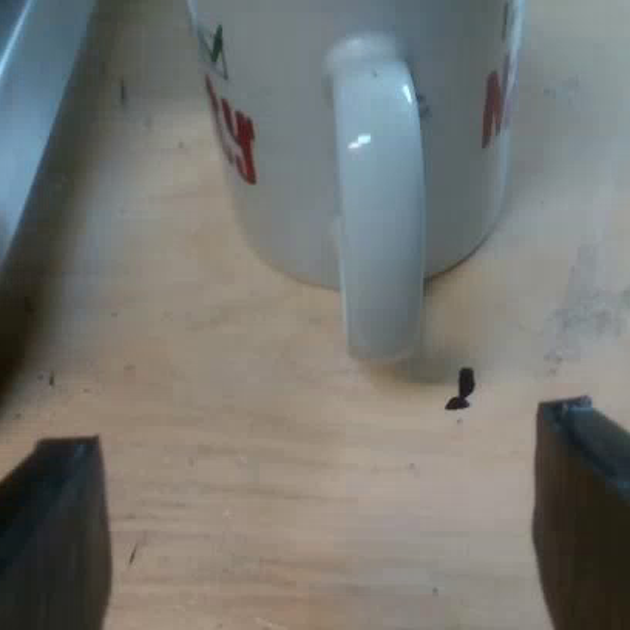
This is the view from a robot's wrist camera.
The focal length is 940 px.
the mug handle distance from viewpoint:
183 mm.
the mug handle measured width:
17 mm.
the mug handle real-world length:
71 mm.
